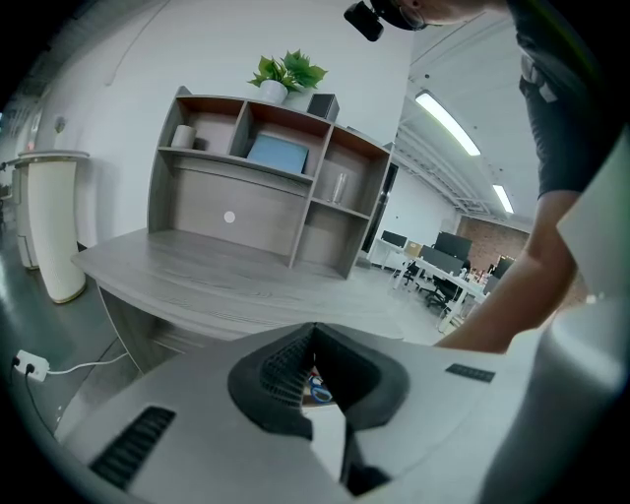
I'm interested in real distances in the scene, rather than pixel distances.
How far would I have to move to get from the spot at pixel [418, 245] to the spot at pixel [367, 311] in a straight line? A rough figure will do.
2622 mm

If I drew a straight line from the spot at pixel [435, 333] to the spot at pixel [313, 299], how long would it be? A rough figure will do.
2290 mm

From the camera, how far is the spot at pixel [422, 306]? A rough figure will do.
2299 mm

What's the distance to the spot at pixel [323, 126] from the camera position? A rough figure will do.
442 mm

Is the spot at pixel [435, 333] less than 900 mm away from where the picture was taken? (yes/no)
No

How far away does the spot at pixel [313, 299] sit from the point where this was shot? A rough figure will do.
411 mm

